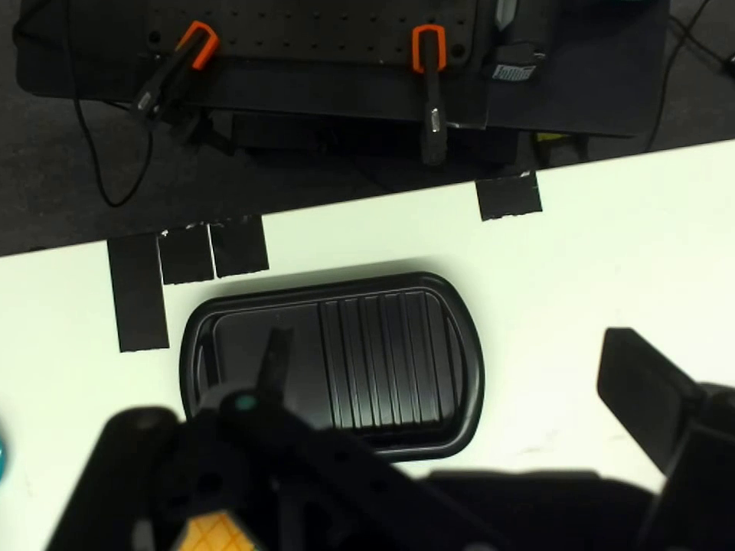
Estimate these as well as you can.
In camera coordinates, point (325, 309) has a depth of 50.0 cm.
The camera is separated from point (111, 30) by 53.6 cm.
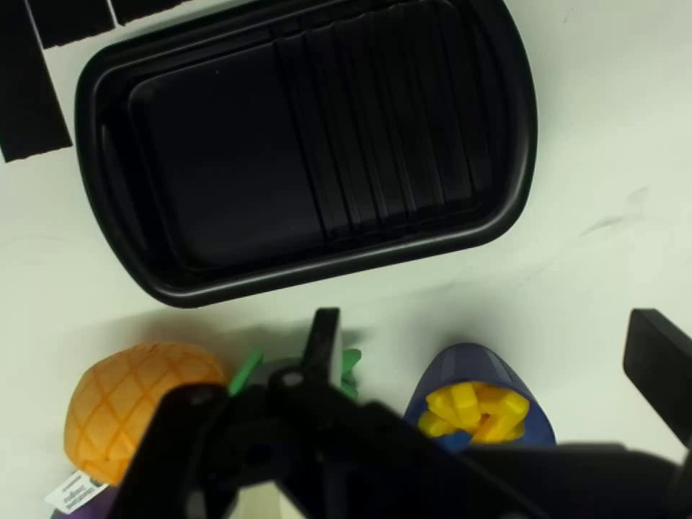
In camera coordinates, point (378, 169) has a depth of 31.9 cm.
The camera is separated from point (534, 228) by 30.9 cm.
